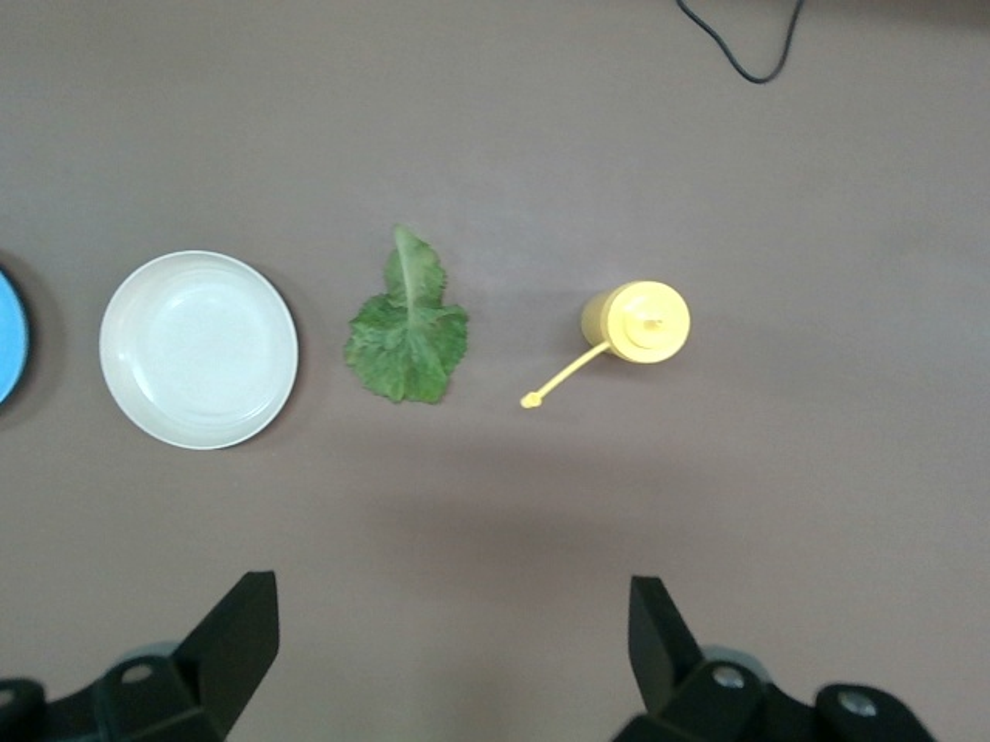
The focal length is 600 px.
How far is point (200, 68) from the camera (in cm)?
59.2
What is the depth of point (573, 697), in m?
0.644
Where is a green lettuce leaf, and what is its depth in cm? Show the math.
Location: (407, 343)
Endpoints: (380, 393), (440, 268)
Apparent size = √((440 − 380)² + (393 − 268)²) = 139 px
Physical size ≈ 14.1 cm
Depth = focal length × physical size ÷ apparent size = 600 × 14.1 ÷ 139 = 60.9 cm
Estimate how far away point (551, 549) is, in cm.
63.0
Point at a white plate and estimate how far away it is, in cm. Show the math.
Location: (197, 333)
Endpoints: (108, 304), (288, 394)
Apparent size = √((288 − 108)² + (394 − 304)²) = 201 px
Physical size ≈ 19.7 cm
Depth = focal length × physical size ÷ apparent size = 600 × 19.7 ÷ 201 = 58.8 cm
